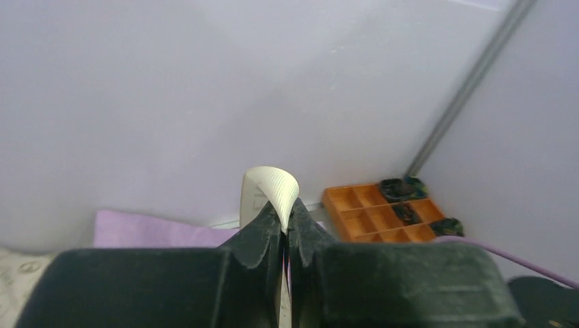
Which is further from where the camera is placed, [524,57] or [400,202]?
[400,202]

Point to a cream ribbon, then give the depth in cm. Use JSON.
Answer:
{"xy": [273, 188], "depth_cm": 13.1}

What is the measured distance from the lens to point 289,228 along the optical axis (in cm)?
10.7

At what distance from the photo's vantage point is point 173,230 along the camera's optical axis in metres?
0.666

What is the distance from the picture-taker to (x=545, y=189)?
2.176 ft

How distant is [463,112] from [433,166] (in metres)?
0.185

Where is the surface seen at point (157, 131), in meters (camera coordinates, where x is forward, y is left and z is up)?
(0.525, 0.235, 0.062)

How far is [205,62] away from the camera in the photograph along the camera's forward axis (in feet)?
1.585

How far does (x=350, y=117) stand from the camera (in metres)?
0.710

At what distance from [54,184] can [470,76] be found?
0.970 metres

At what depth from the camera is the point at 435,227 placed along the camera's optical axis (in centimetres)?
84.0

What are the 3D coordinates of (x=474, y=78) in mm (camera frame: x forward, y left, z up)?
(774, -490, 231)

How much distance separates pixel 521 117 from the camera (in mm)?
694

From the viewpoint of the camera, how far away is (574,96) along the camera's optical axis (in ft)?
1.995

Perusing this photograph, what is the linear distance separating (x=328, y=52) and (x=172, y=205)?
464 mm

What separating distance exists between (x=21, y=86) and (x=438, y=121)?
36.70 inches

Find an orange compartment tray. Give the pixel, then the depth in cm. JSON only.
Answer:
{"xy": [362, 208], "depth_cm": 85.1}

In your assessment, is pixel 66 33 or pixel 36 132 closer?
pixel 66 33

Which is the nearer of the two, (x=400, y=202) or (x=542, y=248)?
(x=542, y=248)
